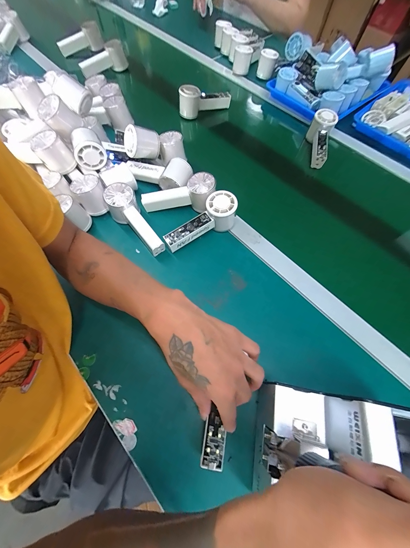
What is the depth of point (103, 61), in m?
0.680
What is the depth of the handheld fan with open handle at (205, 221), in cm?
40.3
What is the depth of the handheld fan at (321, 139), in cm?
53.9
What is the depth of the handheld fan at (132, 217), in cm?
40.0
